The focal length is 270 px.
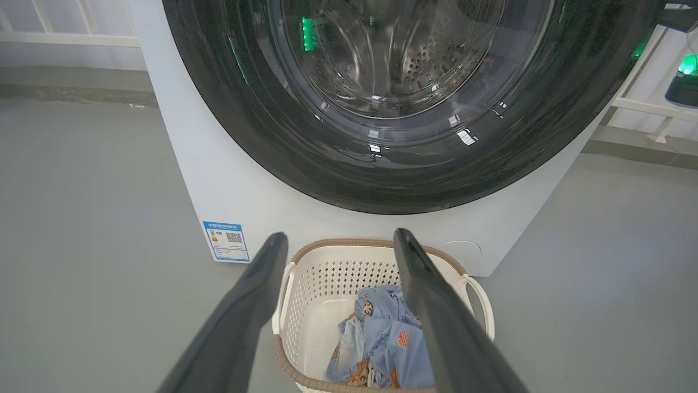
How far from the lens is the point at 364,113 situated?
0.36m

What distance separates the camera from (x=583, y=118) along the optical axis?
0.29 meters

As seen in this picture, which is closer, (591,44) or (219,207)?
(591,44)

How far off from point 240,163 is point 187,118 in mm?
86

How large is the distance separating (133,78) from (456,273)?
1.47 meters

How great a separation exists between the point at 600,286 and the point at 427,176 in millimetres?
581

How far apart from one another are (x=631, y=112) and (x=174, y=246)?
77.59 inches

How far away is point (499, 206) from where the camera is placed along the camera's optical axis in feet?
1.44

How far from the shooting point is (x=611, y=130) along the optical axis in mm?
1268

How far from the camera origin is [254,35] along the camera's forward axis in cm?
27.7

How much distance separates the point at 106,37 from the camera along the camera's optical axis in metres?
1.01

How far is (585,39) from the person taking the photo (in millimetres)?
256

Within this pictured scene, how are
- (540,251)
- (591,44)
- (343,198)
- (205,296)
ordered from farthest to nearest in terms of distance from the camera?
(540,251), (205,296), (343,198), (591,44)

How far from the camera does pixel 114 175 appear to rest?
731 millimetres

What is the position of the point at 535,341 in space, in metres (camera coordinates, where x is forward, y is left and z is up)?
(0.482, -0.347, -0.276)

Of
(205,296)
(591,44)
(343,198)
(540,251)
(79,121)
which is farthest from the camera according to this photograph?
(79,121)

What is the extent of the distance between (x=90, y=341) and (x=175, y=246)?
20.4 centimetres

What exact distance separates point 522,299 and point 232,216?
594 millimetres

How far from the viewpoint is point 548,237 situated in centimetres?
70.9

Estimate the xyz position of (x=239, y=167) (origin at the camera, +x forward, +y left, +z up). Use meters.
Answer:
(0.387, 0.154, 0.034)

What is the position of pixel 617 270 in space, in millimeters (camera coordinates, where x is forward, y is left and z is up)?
(638, -672, -196)

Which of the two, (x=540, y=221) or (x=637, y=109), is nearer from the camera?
(x=540, y=221)

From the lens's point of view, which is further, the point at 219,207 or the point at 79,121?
the point at 79,121
